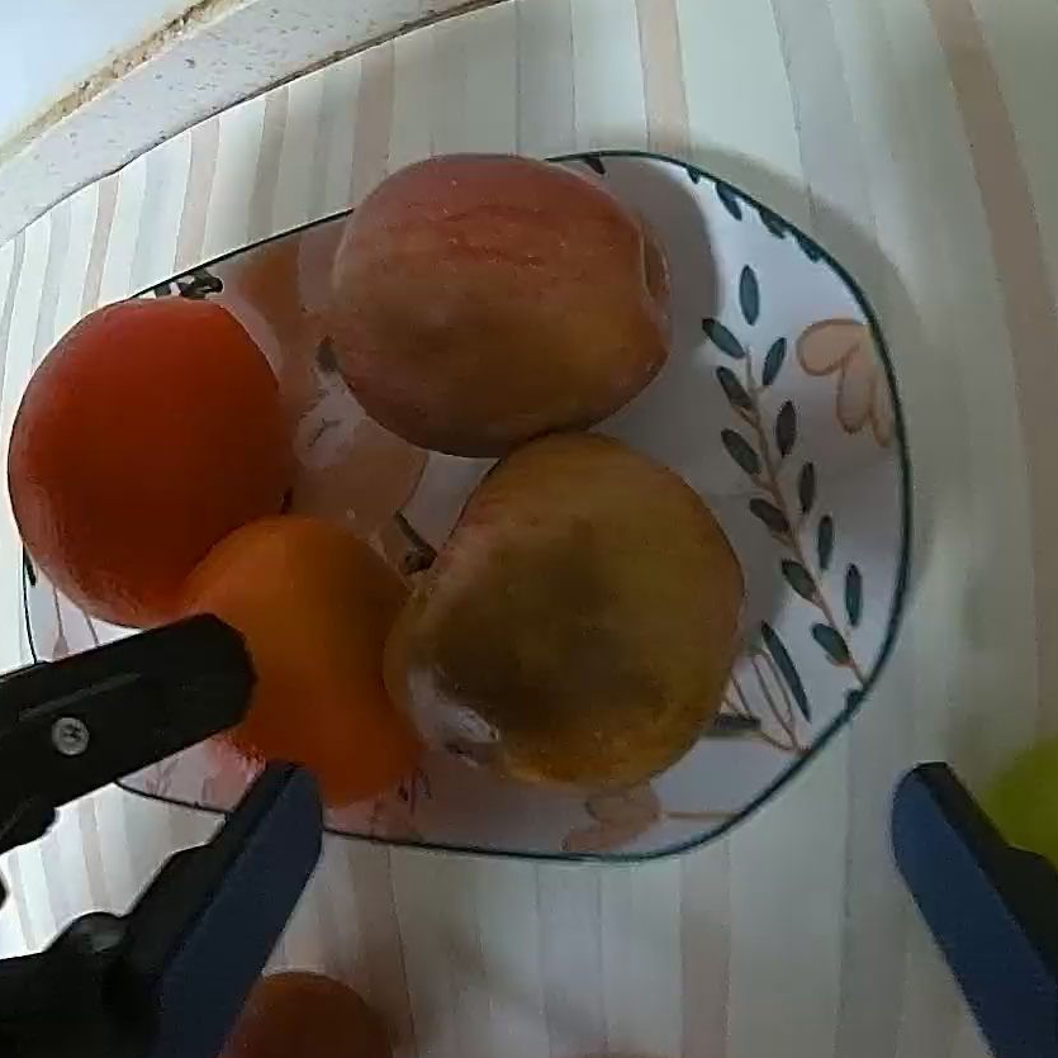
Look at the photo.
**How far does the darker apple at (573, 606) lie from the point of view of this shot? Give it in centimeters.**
12.1 cm

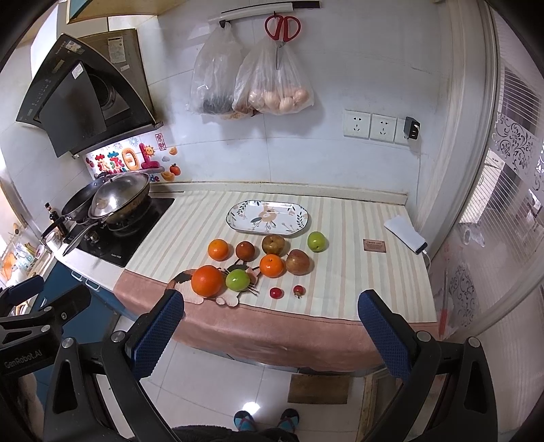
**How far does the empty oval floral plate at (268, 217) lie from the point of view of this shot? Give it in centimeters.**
73.3 cm

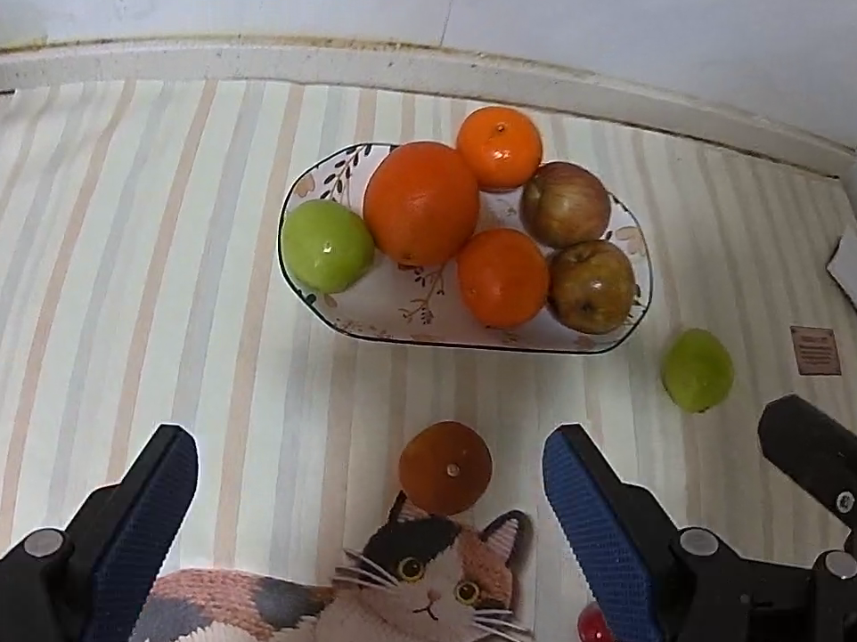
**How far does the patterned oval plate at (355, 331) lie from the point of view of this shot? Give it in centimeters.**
34.9 cm

